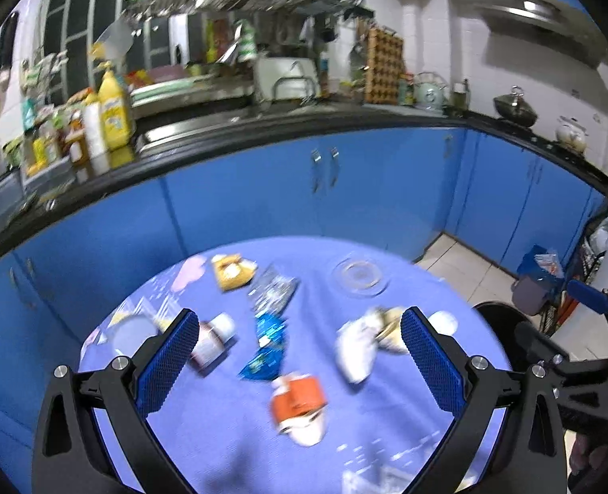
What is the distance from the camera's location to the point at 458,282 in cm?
114.0

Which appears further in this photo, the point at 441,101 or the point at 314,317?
the point at 441,101

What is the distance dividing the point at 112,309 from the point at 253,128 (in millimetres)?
506

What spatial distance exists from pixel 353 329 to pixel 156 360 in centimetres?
22.1

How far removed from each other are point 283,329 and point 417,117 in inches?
33.48

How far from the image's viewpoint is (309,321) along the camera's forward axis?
0.306 meters

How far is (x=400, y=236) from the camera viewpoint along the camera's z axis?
103.7 cm

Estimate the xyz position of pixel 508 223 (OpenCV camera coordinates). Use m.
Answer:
(1.165, -0.129, 1.047)

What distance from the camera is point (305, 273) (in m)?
0.381

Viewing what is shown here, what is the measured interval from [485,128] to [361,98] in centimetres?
71.1

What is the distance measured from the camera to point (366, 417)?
0.200 m

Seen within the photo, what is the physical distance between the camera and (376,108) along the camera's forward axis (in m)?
0.833

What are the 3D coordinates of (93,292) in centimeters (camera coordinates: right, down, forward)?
(-43.5, 9.6, 36.8)

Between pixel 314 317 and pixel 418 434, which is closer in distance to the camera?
pixel 418 434

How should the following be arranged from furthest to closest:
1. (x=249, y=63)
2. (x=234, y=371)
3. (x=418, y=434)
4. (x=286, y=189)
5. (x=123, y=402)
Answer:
1. (x=249, y=63)
2. (x=286, y=189)
3. (x=234, y=371)
4. (x=418, y=434)
5. (x=123, y=402)

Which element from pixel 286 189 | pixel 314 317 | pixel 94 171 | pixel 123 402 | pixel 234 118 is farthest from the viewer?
pixel 234 118

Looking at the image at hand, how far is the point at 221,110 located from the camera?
830 millimetres

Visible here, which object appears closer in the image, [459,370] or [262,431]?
[459,370]

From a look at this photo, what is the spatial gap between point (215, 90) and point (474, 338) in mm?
1067

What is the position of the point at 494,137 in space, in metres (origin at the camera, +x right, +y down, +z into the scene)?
(1.024, -0.582, 0.928)

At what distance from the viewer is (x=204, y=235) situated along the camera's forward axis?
1.612 ft

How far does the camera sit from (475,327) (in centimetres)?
27.5

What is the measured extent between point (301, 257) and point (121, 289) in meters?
0.386
